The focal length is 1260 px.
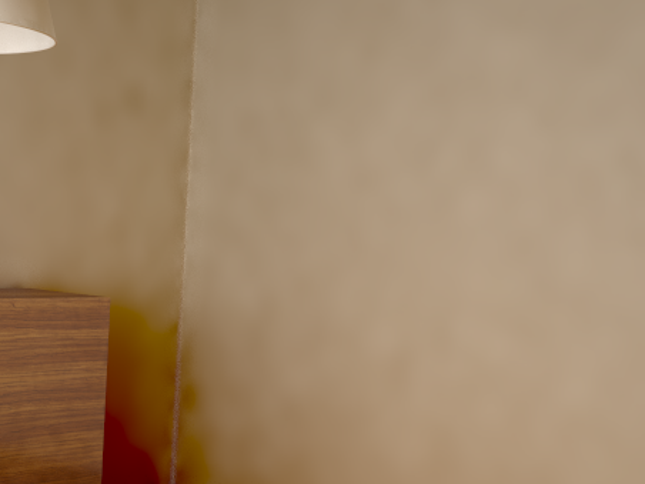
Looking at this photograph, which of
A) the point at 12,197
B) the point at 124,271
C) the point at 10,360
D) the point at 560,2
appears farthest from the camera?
the point at 124,271

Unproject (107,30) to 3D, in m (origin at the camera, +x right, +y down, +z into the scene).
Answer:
(-0.79, -0.77, 4.57)

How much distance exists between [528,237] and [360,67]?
2.92 feet

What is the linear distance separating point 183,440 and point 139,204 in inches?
37.4

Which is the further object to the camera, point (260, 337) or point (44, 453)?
point (260, 337)

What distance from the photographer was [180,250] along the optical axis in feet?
16.2

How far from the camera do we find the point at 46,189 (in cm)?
438

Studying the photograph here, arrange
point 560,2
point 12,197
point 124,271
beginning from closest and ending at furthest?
1. point 560,2
2. point 12,197
3. point 124,271

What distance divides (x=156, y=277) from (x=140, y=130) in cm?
57

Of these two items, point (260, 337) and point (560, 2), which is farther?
point (260, 337)

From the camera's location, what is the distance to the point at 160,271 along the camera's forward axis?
4.85 metres

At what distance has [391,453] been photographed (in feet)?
14.2

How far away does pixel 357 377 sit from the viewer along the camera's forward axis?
4418 mm

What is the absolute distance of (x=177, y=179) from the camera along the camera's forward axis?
4.90 metres

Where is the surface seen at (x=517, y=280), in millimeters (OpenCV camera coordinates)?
(614, 122, 4050)

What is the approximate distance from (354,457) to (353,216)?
0.84 m

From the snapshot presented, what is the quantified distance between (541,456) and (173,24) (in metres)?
2.13

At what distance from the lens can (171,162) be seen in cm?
487

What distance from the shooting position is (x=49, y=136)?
438 centimetres

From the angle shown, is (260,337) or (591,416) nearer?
(591,416)

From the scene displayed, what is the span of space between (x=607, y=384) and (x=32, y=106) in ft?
6.93

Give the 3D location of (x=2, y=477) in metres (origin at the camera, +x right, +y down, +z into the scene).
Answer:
(-0.96, 0.71, 3.74)

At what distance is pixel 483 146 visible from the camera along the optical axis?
414cm
